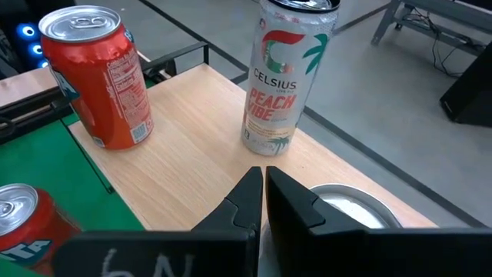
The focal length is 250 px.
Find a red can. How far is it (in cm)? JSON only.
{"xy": [96, 77], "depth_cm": 18.7}
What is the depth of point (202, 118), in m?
0.300
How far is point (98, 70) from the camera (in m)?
0.185
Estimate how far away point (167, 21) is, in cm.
245.0
